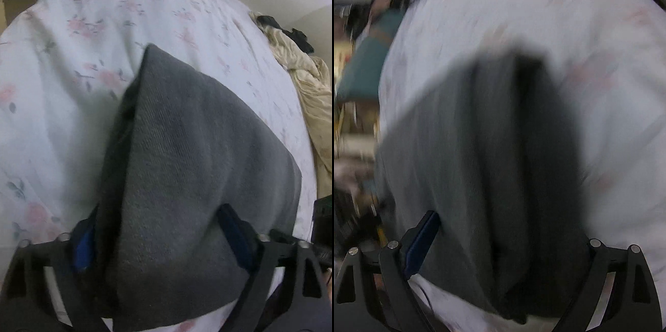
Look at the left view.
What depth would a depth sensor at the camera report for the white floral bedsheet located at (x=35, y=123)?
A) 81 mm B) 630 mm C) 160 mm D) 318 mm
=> A
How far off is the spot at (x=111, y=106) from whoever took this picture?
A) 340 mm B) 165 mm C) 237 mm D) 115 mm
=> D
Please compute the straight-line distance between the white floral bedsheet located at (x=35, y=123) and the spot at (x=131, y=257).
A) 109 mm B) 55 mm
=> A
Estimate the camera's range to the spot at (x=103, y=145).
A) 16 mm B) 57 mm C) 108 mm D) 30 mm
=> C
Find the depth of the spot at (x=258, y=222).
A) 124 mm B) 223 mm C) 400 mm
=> A
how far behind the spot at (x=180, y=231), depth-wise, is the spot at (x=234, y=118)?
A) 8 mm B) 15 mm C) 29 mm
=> C
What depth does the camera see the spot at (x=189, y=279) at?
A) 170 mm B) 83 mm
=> B
